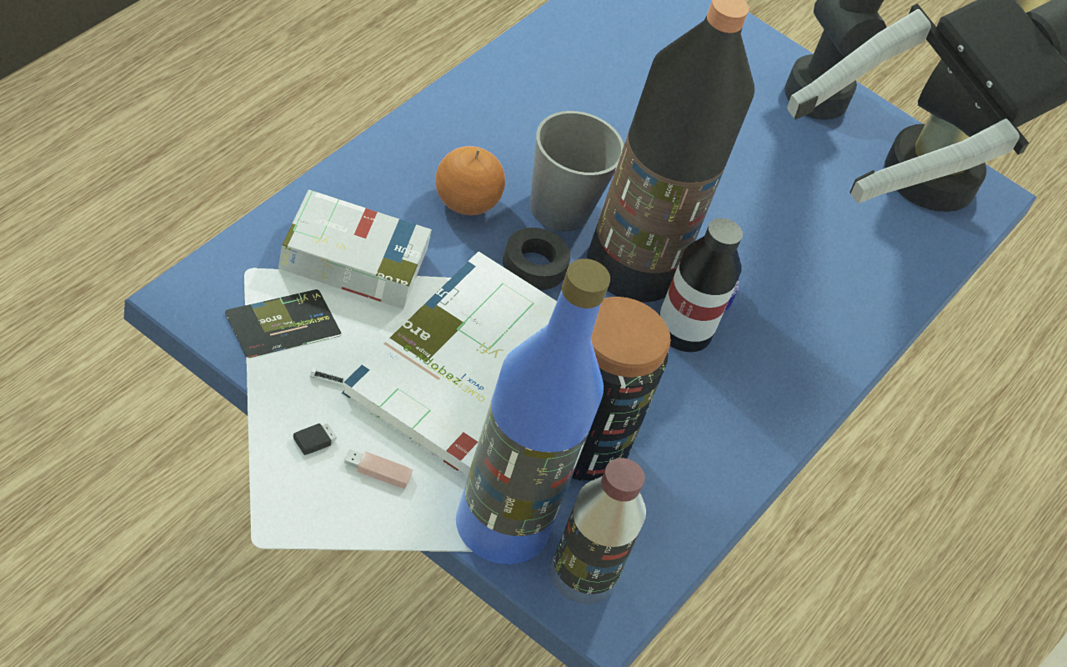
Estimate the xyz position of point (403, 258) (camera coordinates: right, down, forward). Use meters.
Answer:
(-0.113, -0.064, 1.578)

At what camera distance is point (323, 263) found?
1564 millimetres

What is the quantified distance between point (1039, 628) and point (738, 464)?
42.66 inches

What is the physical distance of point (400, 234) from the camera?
1.596 meters

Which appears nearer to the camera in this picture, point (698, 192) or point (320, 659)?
point (698, 192)

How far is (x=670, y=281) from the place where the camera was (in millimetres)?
1642

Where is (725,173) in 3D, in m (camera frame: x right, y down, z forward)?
(0.187, -0.156, 1.784)

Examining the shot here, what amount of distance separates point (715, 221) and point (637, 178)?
2.98 inches

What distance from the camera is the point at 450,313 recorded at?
157.2cm

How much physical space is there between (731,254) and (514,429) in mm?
324

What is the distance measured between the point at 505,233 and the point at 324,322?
0.679 feet

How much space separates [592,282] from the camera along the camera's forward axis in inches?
48.54

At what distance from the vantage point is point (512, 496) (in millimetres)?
1369

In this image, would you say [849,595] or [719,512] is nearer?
[719,512]

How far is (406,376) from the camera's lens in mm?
1517

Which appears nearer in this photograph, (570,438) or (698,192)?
(570,438)

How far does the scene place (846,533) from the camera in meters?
2.502
